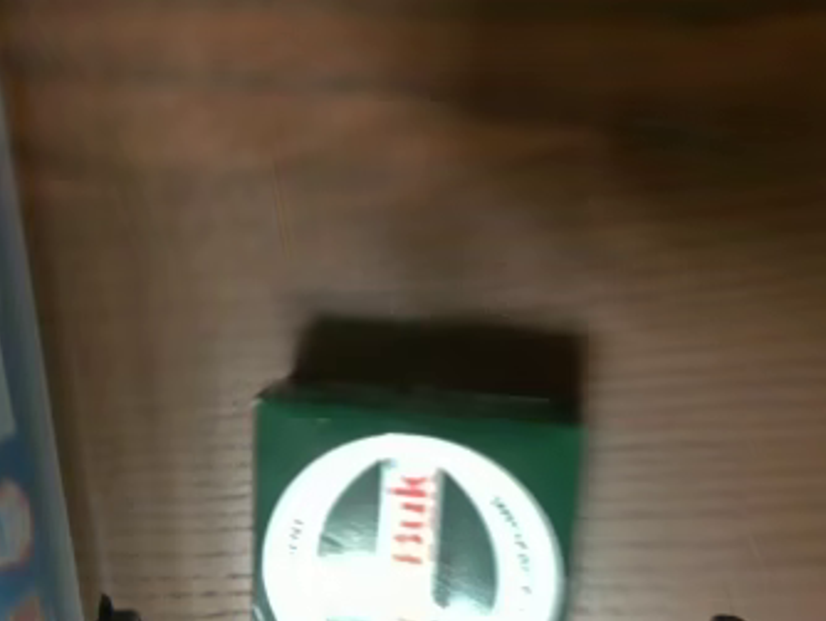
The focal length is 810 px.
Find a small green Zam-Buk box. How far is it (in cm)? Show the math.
Location: (416, 483)
Edge pixels: (258, 542), (568, 567)
Apparent size = sqrt((568 - 258)**2 + (567 - 542)**2) = 311 px
Actual size ~ 5.9 cm
Depth = focal length * actual size / apparent size = 810 * 5.9 / 311 = 15.4 cm
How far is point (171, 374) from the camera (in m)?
0.18
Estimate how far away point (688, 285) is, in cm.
15.9
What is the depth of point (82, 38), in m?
0.16
